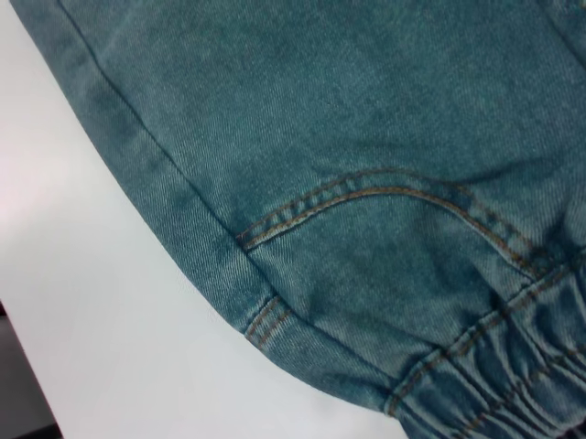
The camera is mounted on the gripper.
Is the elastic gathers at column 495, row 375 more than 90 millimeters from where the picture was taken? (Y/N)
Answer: Y
